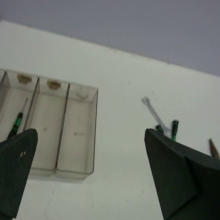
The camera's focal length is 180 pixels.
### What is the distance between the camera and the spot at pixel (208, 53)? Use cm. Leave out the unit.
72.2

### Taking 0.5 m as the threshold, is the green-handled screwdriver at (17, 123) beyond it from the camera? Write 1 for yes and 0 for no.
0

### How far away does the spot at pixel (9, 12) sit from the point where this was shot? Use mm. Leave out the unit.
551

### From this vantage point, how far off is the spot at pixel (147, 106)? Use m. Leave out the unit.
0.584

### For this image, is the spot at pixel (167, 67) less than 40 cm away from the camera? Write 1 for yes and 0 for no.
0

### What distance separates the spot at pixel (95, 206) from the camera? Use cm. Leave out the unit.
38.7

